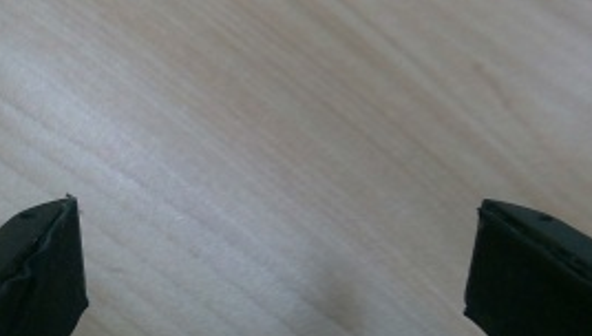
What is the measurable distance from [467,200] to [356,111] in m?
0.044

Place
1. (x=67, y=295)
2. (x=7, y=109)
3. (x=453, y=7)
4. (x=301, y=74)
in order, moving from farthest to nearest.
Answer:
(x=453, y=7), (x=301, y=74), (x=7, y=109), (x=67, y=295)

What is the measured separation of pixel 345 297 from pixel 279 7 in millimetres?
94

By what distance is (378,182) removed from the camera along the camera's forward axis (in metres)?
0.151

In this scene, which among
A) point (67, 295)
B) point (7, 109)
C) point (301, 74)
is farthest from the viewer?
point (301, 74)

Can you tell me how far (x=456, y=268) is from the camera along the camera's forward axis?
0.488 ft

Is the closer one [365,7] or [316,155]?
[316,155]

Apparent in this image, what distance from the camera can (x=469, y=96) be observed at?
0.556ft

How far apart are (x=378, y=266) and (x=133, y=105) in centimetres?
8.6

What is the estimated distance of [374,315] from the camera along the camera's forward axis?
13.8 cm

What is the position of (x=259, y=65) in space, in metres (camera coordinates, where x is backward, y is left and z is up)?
(-0.152, 0.012, 0.032)

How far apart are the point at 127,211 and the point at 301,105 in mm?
62

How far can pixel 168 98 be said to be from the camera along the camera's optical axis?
14.1 centimetres

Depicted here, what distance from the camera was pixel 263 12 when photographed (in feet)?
0.521

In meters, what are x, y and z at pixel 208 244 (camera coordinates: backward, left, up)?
(-0.131, 0.024, -0.021)

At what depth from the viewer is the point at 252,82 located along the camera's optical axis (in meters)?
0.150

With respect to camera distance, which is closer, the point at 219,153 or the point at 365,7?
the point at 219,153

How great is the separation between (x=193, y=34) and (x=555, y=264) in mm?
116

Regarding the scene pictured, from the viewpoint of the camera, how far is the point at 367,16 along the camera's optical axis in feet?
0.554

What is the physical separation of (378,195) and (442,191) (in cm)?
2.1

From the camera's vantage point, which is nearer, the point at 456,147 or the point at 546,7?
the point at 456,147

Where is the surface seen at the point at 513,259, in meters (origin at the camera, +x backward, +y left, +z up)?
(-0.087, -0.037, -0.016)

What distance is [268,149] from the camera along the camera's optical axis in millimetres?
144
